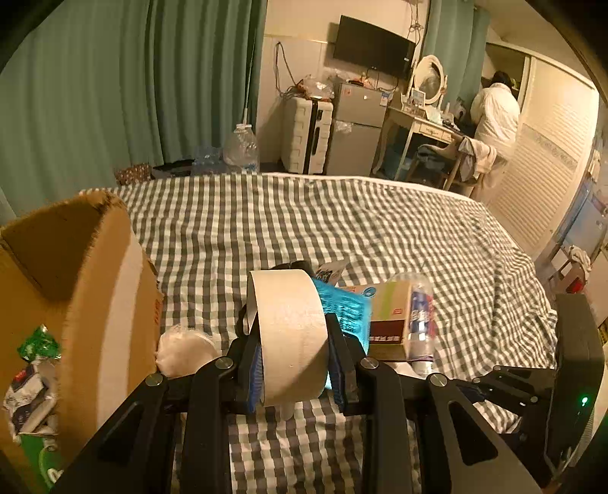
Ranking the spot at (301,265) and the spot at (173,107) by distance from the camera, which comes out farther?
spot at (173,107)
How much farther from the viewer is the spot at (254,106) than the spot at (463,376)? (in cm) No need to be exact. Just the number.
133
Order the spot at (317,239) and the spot at (219,165) by distance to the camera: which is closest?
spot at (317,239)
